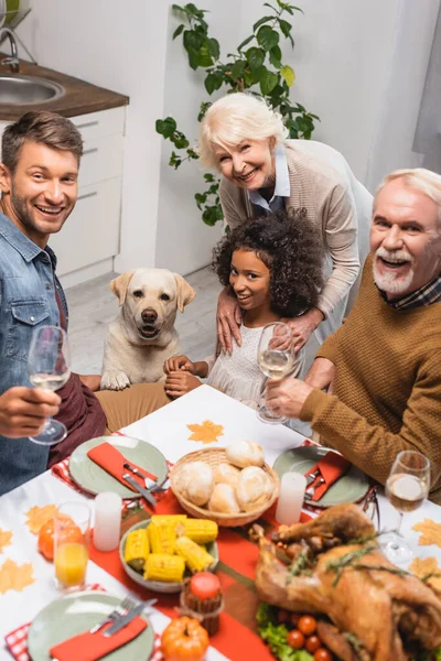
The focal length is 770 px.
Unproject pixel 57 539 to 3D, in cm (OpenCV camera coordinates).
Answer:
(-29, 38, 139)

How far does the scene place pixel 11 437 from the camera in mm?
1721

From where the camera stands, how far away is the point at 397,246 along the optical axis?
5.95 feet

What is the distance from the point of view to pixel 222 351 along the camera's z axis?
102 inches

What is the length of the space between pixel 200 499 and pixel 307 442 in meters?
0.44

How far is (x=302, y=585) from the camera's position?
1305 millimetres

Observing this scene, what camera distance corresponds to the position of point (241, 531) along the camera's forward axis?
62.8 inches

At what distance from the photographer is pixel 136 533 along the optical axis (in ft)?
4.82

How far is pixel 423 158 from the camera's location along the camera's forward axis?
402cm

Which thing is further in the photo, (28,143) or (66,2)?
(66,2)

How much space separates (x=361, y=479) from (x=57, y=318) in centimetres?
89

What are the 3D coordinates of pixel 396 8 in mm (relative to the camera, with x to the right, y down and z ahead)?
(851, -1560, 3732)

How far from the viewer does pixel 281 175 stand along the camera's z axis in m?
2.61

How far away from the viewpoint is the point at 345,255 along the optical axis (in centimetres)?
277

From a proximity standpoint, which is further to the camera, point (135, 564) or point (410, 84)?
point (410, 84)

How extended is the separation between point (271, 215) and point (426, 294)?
0.87 meters

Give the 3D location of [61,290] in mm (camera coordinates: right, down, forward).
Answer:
(-461, -116, 2232)

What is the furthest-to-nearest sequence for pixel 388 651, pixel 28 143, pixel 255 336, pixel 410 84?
pixel 410 84, pixel 255 336, pixel 28 143, pixel 388 651

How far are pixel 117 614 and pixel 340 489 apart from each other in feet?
2.03

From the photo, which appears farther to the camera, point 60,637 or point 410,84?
point 410,84

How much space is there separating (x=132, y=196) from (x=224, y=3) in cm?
113

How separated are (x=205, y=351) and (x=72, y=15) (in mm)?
1899

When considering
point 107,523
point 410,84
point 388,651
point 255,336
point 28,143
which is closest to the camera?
point 388,651
